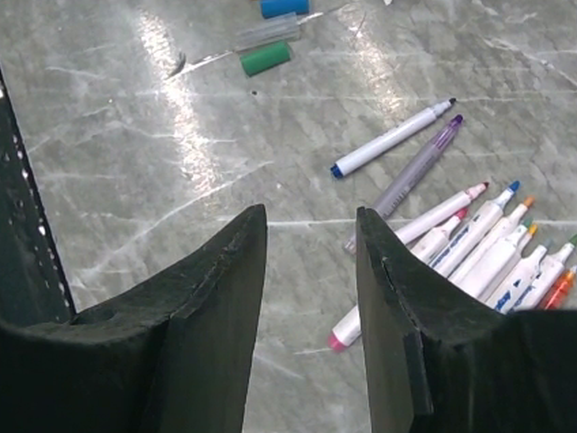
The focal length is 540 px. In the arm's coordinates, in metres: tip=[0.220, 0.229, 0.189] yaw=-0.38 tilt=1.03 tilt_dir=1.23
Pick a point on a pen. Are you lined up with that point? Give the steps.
Pen: at (427, 116)
Spot straight below the gripper: (342, 229)
Offset right in the picture ~ 0.053 m
Offset up in the picture ~ 0.067 m
Picture right, in the arm's axes = (cos(yaw), sin(yaw)) = (cos(-0.38), sin(-0.38)) = (0.929, -0.371)
Picture up, in the arm's axes = (-sin(yaw), cos(yaw)) = (0.371, 0.929)
Move = offset right * picture right + offset up * picture up = 0.053 * (0.929, -0.371) + 0.067 * (0.371, 0.929) = (0.074, 0.043) m
New position = tip + move = (0.220, 0.229) + (0.074, 0.043) = (0.294, 0.272) m
Length of the move = sqrt(0.074**2 + 0.043**2) = 0.086 m
Lined up (within 0.02 m)? 0.086 >= 0.02, so no
